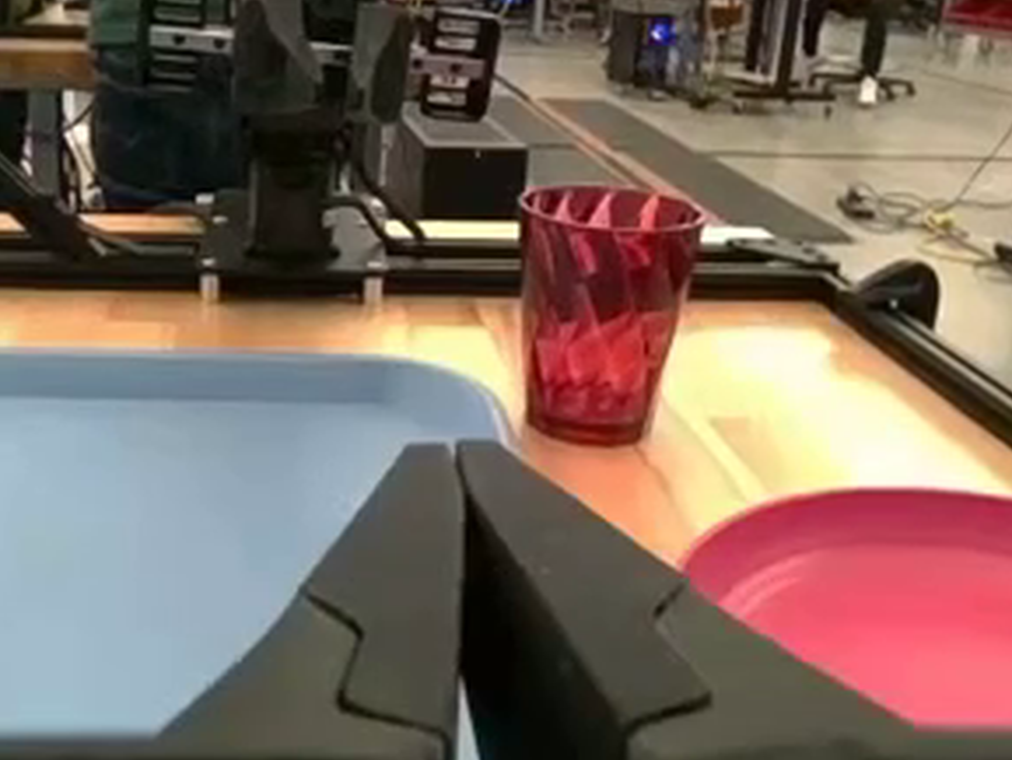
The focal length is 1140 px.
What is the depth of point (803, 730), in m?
0.058
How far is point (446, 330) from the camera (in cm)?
70.3
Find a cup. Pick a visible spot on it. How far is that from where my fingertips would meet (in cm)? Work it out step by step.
Where the fingertips would meet: pixel (458, 496), depth ≈ 10.9 cm
Cup: pixel (607, 239), depth ≈ 52.1 cm
Ahead = object depth - fingertip depth = 52.1 - 10.9 = 41.2 cm
Right of the fingertips ≈ 10.9 cm
Down from the fingertips ≈ -4.8 cm
Straight-line distance = √(ahead² + right² + down²) = √(41.2² + 10.9² + (-4.8)²) = 42.9 cm
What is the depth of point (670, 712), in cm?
6.0
